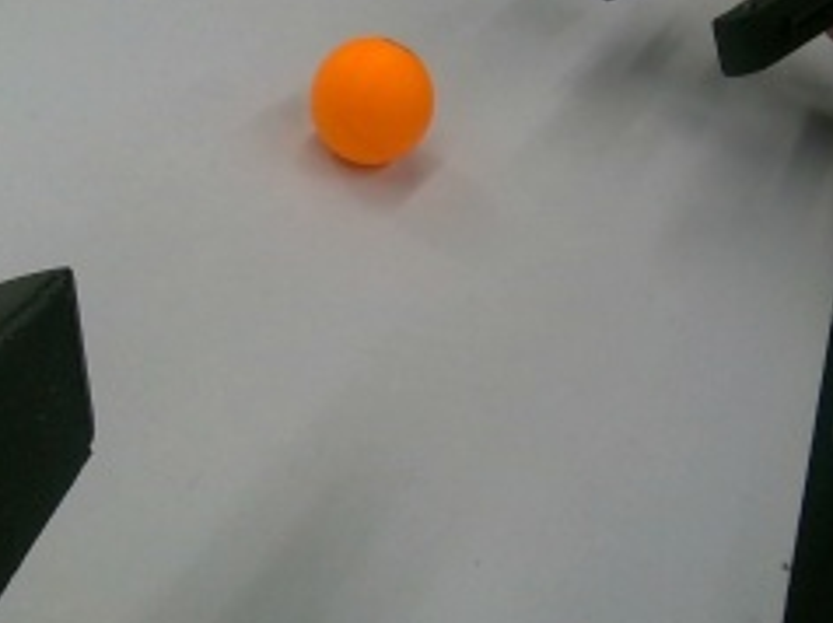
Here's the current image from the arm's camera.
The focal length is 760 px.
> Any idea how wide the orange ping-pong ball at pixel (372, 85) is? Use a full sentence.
A gripper closing on the orange ping-pong ball at pixel (372, 85) needs an opening of about 3.7 centimeters.
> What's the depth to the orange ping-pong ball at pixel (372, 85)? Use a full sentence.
Seen from the camera, the orange ping-pong ball at pixel (372, 85) lies at a depth of 22.8 centimeters.
